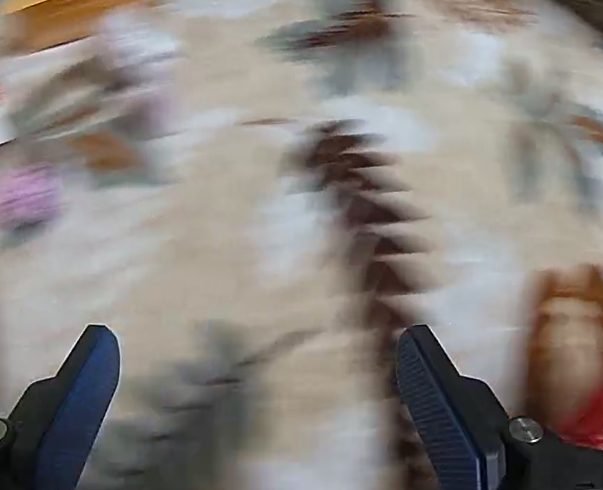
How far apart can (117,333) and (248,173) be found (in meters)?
0.114

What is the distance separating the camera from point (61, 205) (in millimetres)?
238

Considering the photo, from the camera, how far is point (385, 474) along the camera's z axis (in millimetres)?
193

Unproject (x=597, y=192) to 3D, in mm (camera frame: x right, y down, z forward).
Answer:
(215, -33, 300)

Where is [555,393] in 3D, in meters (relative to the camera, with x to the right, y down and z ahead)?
(0.139, 0.082, 0.228)

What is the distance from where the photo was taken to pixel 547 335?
24.0 cm

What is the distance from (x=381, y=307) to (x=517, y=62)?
0.277 metres

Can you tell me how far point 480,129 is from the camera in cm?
31.2

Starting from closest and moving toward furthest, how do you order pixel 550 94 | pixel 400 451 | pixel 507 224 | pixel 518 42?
pixel 400 451
pixel 507 224
pixel 550 94
pixel 518 42

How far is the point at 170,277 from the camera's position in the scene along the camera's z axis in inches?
8.83

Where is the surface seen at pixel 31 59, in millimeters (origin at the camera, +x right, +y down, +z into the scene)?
(-198, -135, 296)

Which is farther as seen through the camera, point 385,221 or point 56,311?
point 385,221

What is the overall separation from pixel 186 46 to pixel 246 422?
10.28 inches

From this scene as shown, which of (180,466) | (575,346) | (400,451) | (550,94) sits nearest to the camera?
(180,466)

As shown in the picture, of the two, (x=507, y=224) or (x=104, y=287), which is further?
(x=507, y=224)

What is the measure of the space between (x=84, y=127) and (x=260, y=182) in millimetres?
117

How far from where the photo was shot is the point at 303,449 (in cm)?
19.2

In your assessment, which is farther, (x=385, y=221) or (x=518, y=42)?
(x=518, y=42)

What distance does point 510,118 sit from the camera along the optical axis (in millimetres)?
324

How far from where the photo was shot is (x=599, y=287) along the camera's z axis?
263 mm

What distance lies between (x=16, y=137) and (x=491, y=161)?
12.05 inches

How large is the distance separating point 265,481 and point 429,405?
114mm

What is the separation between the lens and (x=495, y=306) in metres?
0.241
